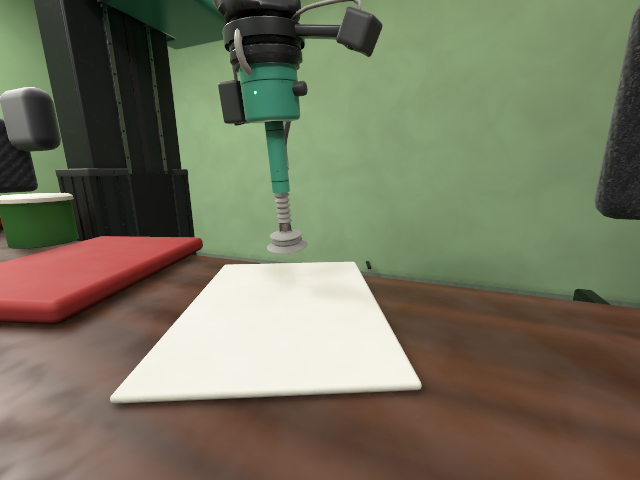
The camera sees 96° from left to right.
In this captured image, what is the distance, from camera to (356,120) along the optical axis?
239.2 centimetres

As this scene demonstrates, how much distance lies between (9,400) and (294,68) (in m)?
0.30

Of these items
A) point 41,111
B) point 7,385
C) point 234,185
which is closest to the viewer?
point 7,385

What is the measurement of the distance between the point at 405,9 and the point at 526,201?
5.403 feet

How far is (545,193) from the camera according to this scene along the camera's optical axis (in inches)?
80.09

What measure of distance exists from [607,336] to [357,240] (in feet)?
7.85

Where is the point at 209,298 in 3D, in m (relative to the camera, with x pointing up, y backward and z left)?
(-0.058, -0.287, 0.110)

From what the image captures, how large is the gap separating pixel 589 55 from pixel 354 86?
4.936 ft

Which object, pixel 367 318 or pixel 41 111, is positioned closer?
pixel 367 318

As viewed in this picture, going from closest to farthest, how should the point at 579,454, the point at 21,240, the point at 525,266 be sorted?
the point at 579,454 → the point at 21,240 → the point at 525,266

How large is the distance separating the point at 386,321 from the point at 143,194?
0.73m

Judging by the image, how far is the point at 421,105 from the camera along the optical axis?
2.19 m

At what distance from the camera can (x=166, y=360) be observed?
0.631 feet

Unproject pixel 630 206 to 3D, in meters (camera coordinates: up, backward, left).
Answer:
(0.075, -0.650, -0.699)

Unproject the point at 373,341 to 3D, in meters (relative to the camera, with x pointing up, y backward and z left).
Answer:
(-0.074, -0.212, -0.039)

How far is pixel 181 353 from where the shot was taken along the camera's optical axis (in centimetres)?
20.0

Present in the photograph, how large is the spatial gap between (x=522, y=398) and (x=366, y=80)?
2542 mm

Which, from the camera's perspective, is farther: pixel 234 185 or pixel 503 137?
pixel 234 185

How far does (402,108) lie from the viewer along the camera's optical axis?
2247 millimetres

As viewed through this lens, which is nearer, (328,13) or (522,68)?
(522,68)

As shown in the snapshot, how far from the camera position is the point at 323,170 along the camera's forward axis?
2588mm

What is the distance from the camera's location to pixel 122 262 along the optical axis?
1.155 ft

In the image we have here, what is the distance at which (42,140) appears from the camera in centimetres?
181.8
